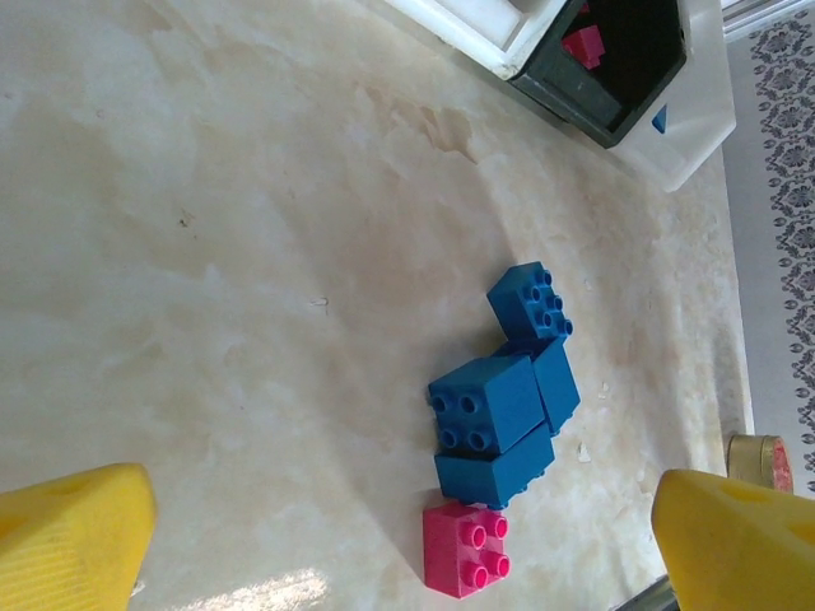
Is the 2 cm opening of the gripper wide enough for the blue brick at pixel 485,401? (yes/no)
no

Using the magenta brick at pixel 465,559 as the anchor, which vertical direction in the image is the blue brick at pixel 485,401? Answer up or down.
up

